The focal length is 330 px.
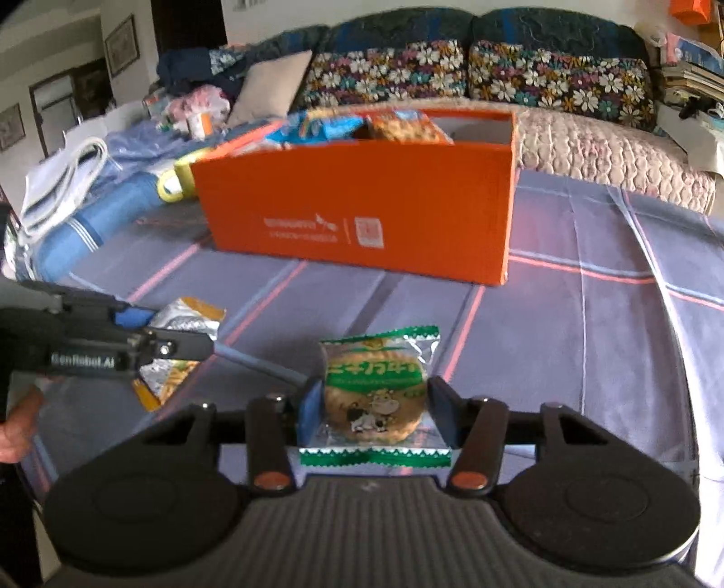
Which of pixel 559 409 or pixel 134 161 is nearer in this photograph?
pixel 559 409

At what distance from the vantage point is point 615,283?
0.23 metres

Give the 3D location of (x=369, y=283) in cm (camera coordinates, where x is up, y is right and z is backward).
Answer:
(1.3, -0.2, -25.8)

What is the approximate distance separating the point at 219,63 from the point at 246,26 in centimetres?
62.9

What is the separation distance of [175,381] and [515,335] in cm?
21.4

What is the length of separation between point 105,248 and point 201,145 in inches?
30.78

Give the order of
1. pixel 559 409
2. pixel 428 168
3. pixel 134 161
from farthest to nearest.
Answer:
pixel 134 161, pixel 428 168, pixel 559 409

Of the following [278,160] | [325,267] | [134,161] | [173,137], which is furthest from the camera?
[173,137]

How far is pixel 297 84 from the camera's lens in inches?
52.77

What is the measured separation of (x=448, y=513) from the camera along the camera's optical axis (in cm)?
4.7

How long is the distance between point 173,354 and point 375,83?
4.537 ft

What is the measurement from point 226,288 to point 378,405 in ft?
0.69

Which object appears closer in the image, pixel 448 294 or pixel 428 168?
pixel 428 168

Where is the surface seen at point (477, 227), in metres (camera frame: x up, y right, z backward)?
(0.048, 0.069, -0.214)

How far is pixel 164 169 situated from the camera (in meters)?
0.87

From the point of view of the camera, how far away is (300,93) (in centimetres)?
133.3

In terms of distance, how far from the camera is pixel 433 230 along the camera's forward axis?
22.8 centimetres

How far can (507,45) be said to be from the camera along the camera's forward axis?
0.99m

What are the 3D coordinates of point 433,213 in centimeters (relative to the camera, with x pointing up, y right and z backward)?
(5.8, 4.1, -21.9)

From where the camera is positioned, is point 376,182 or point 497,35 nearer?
point 376,182

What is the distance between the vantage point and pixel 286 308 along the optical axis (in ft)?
0.81

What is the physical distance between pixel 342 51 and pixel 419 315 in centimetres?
158.1

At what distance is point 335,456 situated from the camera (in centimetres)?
11.3
